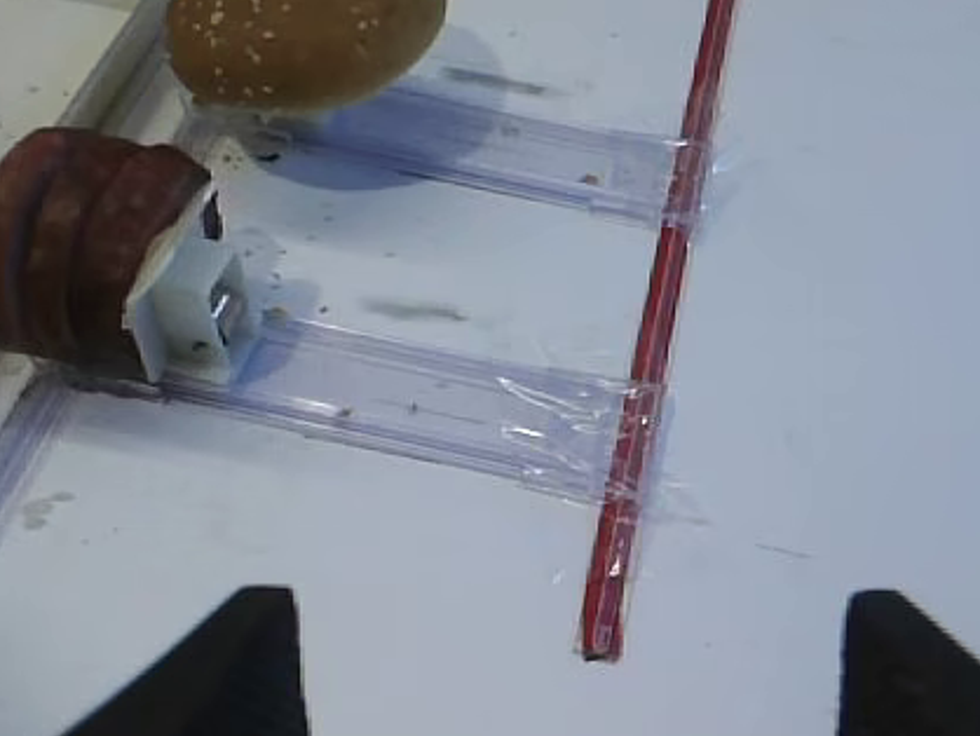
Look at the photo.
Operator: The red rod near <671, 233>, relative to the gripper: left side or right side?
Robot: right
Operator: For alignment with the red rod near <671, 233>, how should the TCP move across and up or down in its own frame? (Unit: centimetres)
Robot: right 3 cm, down 3 cm
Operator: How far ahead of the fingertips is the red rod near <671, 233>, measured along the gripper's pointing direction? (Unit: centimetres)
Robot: 28 cm
